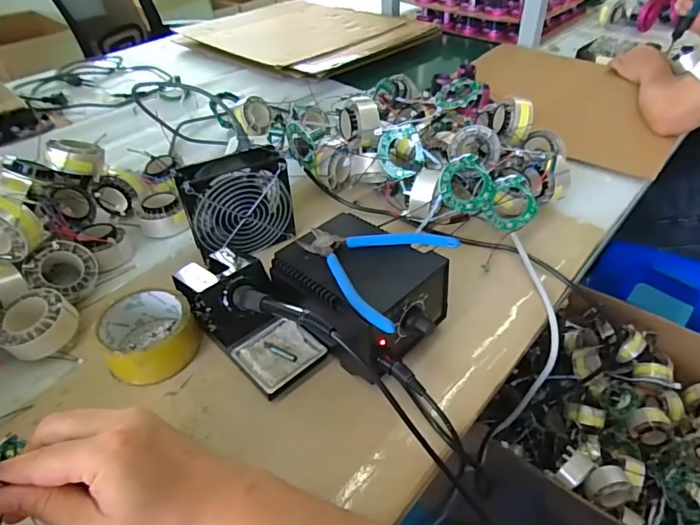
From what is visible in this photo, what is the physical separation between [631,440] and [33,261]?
90.4 cm

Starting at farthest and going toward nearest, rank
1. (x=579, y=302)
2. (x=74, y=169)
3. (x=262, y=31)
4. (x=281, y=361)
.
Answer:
(x=262, y=31) → (x=579, y=302) → (x=74, y=169) → (x=281, y=361)

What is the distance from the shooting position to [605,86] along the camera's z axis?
3.225 ft

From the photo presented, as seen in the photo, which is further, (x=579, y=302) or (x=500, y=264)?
(x=579, y=302)

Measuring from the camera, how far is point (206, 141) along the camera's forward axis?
2.658 feet

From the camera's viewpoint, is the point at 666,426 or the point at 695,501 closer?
the point at 695,501

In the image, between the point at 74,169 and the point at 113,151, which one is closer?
the point at 74,169

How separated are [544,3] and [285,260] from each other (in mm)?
980

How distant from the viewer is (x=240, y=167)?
54.1cm

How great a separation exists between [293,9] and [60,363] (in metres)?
1.203

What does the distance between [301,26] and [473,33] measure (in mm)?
480

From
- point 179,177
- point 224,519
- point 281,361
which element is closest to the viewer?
point 224,519

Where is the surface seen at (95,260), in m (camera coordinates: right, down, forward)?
(-0.291, -0.003, 0.538)

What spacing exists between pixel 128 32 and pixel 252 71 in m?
1.064

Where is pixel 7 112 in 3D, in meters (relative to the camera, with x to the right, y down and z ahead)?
(-0.609, -0.267, 0.840)

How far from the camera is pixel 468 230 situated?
0.593m

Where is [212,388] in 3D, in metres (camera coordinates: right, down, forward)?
(-0.129, 0.119, 0.436)

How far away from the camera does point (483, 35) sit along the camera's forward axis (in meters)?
1.253

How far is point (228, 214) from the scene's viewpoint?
528 millimetres

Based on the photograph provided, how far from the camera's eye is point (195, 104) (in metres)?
0.953

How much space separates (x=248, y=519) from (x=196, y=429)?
144 mm

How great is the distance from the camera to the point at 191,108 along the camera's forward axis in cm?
94.2

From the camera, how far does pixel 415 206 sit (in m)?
0.579
